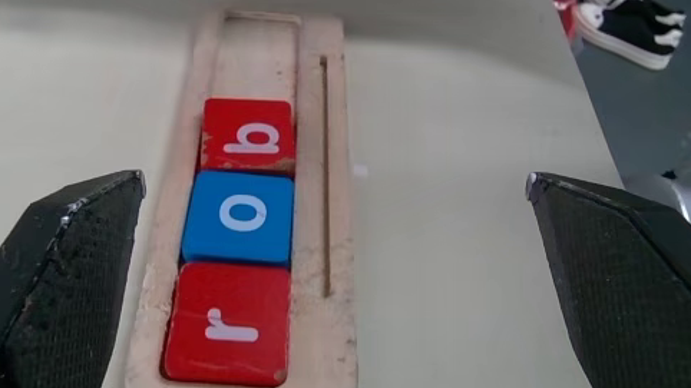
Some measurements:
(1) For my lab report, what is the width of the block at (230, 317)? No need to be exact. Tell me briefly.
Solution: I'd estimate 30 millimetres.
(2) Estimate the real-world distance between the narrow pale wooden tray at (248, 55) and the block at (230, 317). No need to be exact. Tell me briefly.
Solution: Around 116 millimetres.
